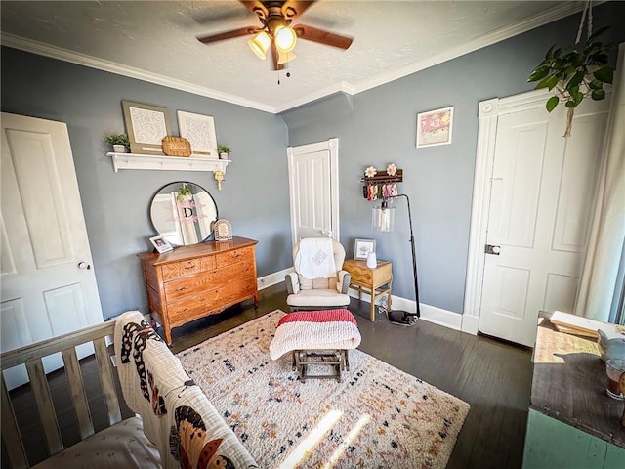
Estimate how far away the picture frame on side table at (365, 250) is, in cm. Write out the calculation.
Endpoints: (354, 249), (375, 249)
Real size ≈ 26.6 cm
Size in the image = 375 - 354 = 21 px
Focal length ≈ 250 px
Depth = focal length · real size / size in the image = 250 · 26.6 / 21 = 316.7 cm
